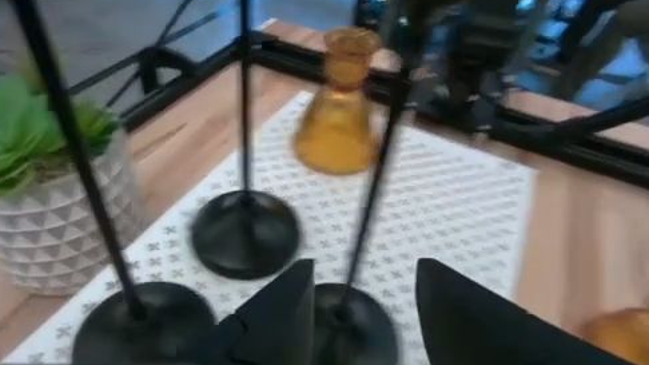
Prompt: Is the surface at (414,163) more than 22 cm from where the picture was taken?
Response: Yep

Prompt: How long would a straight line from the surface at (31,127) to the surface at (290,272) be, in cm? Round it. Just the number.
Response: 30

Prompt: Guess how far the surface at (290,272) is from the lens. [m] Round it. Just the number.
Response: 0.10

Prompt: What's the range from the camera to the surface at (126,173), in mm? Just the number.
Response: 382

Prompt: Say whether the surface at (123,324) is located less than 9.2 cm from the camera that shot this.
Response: Nope

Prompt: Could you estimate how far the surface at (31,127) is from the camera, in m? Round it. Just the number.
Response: 0.31

